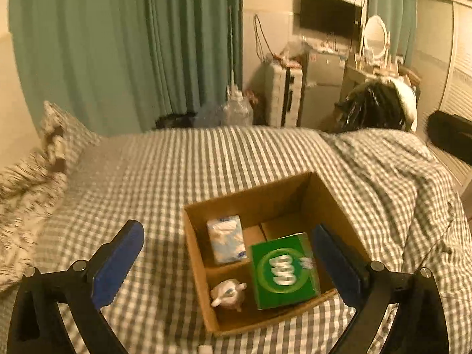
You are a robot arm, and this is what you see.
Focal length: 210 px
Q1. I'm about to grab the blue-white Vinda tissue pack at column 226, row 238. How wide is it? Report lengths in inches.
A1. 2.0 inches.

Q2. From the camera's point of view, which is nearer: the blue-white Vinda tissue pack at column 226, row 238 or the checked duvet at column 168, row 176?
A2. The blue-white Vinda tissue pack.

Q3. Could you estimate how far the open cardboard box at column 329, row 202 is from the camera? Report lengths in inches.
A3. 11.3 inches.

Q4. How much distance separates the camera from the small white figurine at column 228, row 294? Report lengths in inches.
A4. 9.2 inches.

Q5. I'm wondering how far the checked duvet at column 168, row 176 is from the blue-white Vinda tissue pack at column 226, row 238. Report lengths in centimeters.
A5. 23.8 centimeters.

